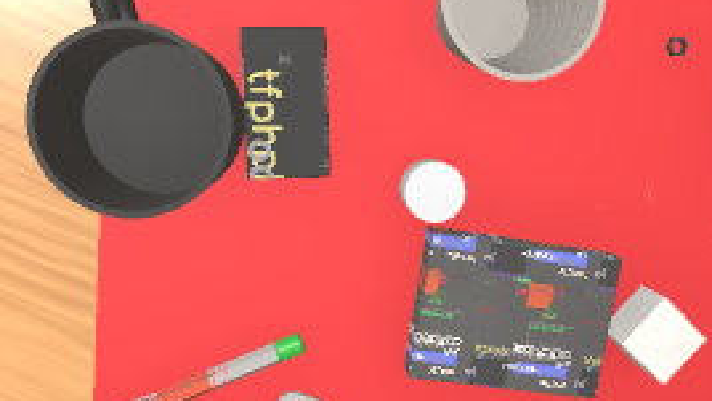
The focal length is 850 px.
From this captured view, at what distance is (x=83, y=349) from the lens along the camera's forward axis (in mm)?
433

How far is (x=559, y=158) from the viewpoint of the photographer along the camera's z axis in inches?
17.18

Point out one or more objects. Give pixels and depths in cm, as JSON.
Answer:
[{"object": "box", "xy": [285, 102], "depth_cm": 39.0}, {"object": "cylinder", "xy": [434, 189], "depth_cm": 41.3}, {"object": "pencil", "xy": [181, 391], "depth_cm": 42.7}, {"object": "mug", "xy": [131, 107], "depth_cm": 41.8}]

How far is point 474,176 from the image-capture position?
0.43 meters

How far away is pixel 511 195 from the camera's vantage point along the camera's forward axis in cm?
43.7

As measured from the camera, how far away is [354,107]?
42.8 cm
